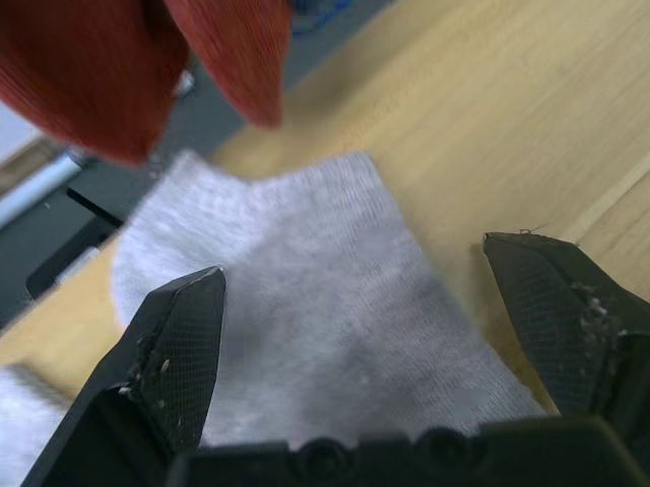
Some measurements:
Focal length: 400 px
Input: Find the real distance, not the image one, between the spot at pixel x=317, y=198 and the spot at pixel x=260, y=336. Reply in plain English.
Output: roughly 4 centimetres
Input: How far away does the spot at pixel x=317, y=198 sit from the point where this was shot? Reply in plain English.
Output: I'd estimate 12 centimetres.
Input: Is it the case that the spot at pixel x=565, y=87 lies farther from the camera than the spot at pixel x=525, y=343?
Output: Yes
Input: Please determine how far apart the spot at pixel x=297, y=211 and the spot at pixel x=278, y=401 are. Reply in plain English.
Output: roughly 5 centimetres
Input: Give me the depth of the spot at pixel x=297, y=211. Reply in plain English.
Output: That's 12 centimetres.
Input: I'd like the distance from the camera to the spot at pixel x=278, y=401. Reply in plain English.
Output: That's 10 centimetres.
